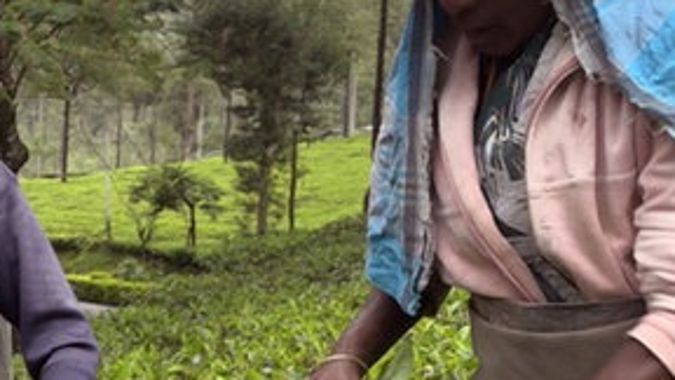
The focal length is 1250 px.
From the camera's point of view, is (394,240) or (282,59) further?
(282,59)

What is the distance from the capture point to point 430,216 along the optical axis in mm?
1692

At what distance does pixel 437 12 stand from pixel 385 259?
0.35m

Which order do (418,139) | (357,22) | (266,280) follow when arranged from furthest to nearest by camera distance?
(357,22) → (266,280) → (418,139)

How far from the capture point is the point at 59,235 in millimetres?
31481

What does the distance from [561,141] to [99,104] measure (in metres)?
61.6

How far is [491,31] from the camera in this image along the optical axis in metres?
1.55

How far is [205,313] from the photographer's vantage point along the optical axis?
393 inches

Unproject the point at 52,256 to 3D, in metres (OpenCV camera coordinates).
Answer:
(-0.47, 0.11, 2.03)

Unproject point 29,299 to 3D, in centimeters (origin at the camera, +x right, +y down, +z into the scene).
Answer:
(-50, 18, 197)

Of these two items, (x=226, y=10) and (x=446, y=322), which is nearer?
(x=446, y=322)

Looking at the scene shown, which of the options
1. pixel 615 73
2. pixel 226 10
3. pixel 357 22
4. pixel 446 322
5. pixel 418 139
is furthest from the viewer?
pixel 357 22

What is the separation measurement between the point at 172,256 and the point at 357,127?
129ft

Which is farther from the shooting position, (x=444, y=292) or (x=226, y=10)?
(x=226, y=10)

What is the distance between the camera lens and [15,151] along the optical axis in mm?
13123

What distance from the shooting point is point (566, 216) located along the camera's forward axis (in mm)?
1467

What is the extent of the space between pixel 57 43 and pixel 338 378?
10.3m

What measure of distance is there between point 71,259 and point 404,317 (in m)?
25.3

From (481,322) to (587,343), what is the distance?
19cm

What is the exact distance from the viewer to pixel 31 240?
201cm

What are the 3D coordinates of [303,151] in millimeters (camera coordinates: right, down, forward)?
(-1193, -1332, 43328)

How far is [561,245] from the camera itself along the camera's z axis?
1472 millimetres

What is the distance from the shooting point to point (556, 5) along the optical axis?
147 centimetres
